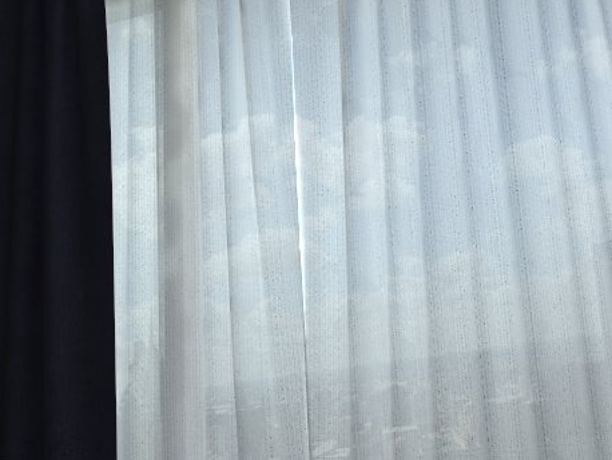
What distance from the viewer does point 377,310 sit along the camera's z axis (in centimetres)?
332

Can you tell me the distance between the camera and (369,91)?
3506 mm

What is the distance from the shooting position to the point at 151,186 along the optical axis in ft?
12.4

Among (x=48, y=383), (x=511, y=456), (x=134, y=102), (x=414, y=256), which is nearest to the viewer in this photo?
(x=511, y=456)

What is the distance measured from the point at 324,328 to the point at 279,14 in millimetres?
1020

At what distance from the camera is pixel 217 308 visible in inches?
139

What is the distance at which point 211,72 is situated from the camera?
3764 millimetres

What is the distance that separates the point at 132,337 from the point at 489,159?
1.20 meters

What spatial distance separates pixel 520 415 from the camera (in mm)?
3078

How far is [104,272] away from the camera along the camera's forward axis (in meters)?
3.65

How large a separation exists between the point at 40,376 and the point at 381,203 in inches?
47.2

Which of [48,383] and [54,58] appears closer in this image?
[48,383]

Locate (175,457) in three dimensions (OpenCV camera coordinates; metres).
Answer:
(-0.37, 0.65, 3.43)

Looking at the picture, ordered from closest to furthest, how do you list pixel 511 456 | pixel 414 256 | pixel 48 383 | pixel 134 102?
1. pixel 511 456
2. pixel 414 256
3. pixel 48 383
4. pixel 134 102

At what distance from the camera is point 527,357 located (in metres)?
3.04

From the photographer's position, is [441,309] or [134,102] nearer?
[441,309]

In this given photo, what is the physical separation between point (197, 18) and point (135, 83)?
0.29 meters

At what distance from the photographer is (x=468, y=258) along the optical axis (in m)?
3.21

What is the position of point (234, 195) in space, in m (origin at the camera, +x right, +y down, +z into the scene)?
(-0.21, -0.10, 3.55)

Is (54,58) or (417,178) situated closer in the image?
(417,178)

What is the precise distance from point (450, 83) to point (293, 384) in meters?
0.97

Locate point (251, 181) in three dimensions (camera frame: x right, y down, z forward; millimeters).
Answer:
(-164, -149, 3612)

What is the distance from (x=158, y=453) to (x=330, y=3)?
146 cm
